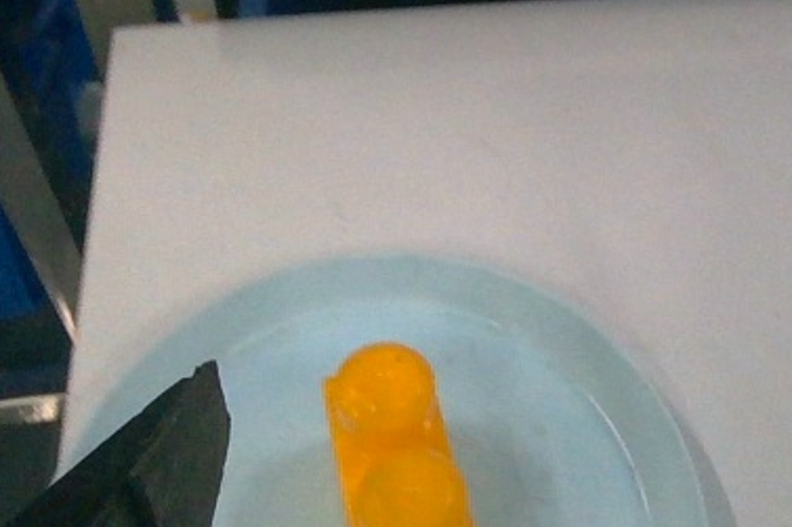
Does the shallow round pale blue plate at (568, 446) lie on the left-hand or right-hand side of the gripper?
The shallow round pale blue plate at (568, 446) is positioned to the gripper's right.
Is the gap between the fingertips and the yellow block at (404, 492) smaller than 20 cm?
yes
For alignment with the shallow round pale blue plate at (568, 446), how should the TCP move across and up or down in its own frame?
To center the shallow round pale blue plate at (568, 446) on the tool axis, the gripper moves 17 mm right and 127 mm down.
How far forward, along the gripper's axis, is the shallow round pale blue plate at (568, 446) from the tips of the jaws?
The forward offset of the shallow round pale blue plate at (568, 446) from the gripper's fingertips along the gripper's axis is 120 mm.
